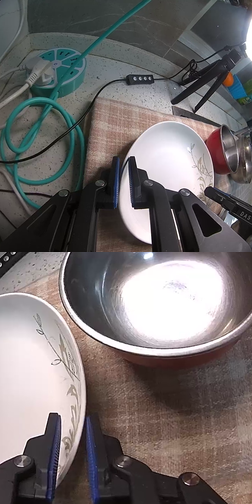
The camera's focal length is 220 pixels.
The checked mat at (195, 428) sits 12.6 centimeters from the camera.
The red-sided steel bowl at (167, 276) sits 13.1 centimeters from the camera.
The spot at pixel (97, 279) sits 12.3 centimeters from the camera.
